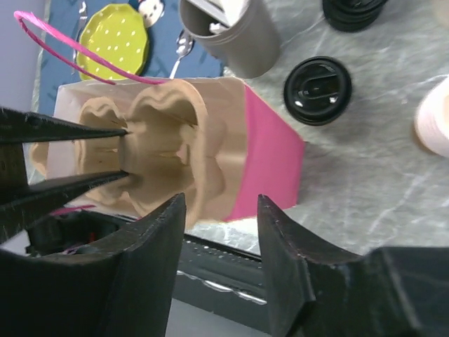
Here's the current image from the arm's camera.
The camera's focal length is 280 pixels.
If you covered the left half of this photo with your hand, would most of the takeout coffee @ (318,90) still be visible? -> yes
If you crop this photo from the bottom edge upward, is the takeout coffee @ (318,90) the last of the two to be cut away, compared with the tan pulp cup carrier @ (168,147)? -> yes
In this photo, which way should my eyes move to go from the tan pulp cup carrier @ (168,147) to the pale cup @ (435,116), right or left? -> right
Which side of the gripper, right or left, faces toward the takeout coffee @ (318,90) in the camera image? -> right
Going from the top of the image toward the bottom, which do you get to later: the takeout coffee @ (318,90) or the tan pulp cup carrier @ (168,147)? -> the tan pulp cup carrier
